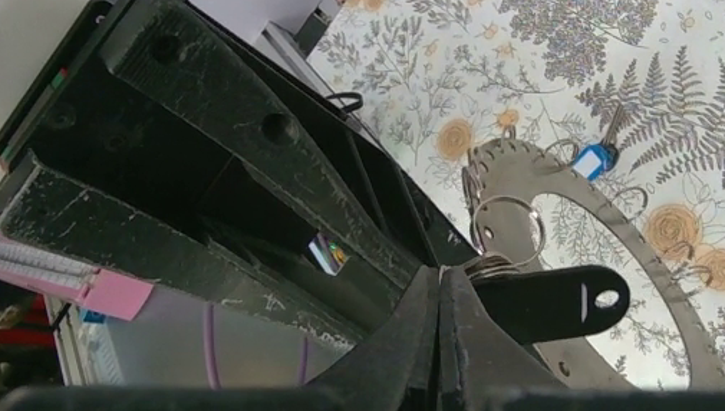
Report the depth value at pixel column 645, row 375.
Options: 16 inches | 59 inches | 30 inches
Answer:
16 inches
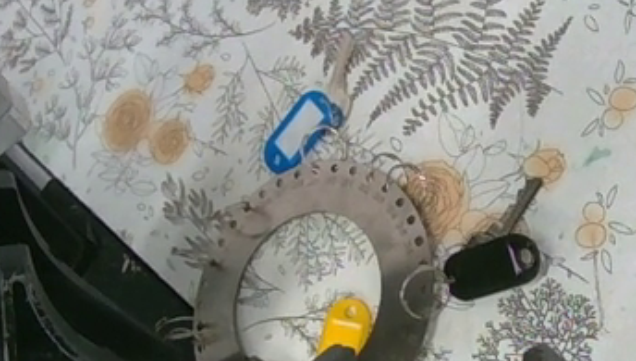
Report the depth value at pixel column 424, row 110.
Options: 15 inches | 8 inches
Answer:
15 inches
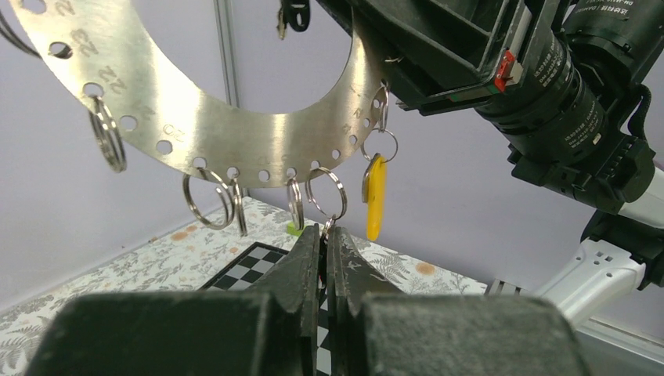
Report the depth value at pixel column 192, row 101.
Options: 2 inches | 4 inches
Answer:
4 inches
